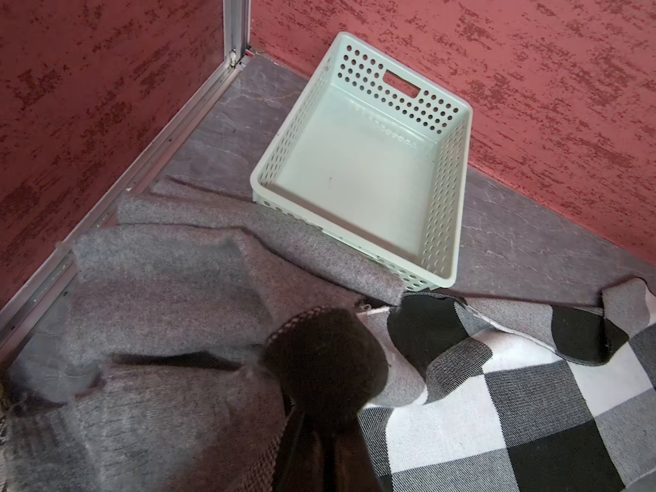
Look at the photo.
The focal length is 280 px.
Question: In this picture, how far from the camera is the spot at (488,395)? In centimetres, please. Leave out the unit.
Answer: 36.6

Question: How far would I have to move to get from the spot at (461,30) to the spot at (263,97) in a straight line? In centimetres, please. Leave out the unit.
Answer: 31.2

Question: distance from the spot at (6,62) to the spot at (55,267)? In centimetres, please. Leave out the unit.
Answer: 20.3

